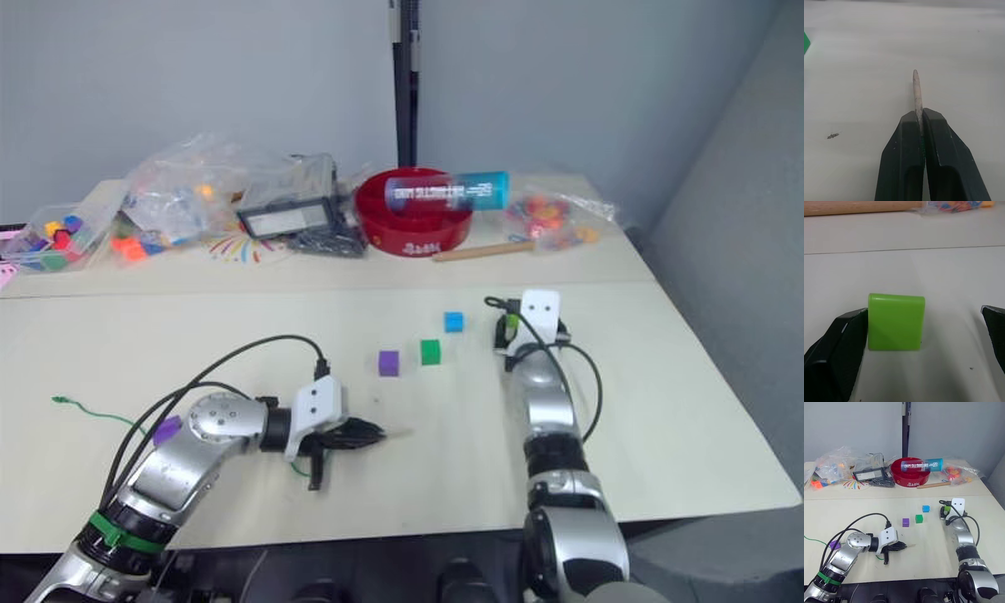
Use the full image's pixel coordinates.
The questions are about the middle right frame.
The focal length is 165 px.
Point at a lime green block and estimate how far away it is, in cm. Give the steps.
Position in the image: (896, 321)
Opposite edges: (868, 321), (922, 324)
Span in pixels = √((922 − 868)² + (324 − 321)²) = 54 px
Physical span ≈ 3.0 cm
Depth = focal length × physical span ÷ span in pixels = 165 × 3.0 ÷ 54 = 9.2 cm
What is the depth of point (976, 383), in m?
0.087
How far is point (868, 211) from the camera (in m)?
0.260
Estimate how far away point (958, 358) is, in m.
0.097
